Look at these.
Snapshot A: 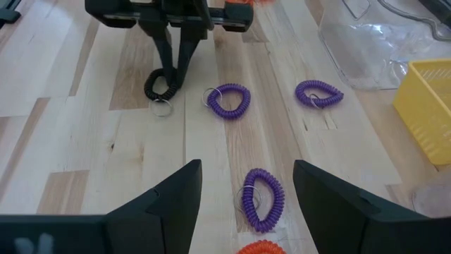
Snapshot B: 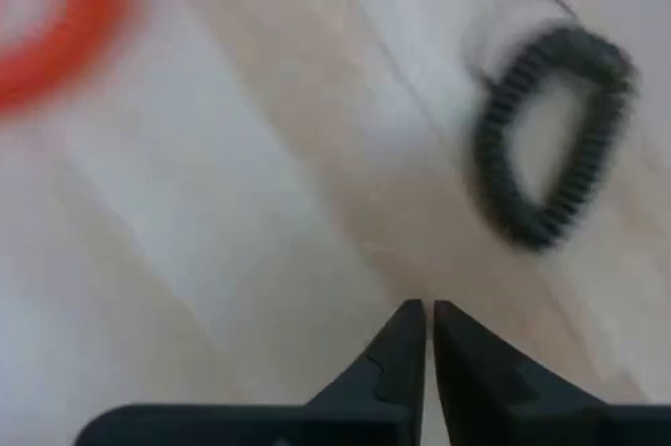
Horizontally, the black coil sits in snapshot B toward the right.
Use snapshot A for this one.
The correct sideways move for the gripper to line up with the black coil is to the left.
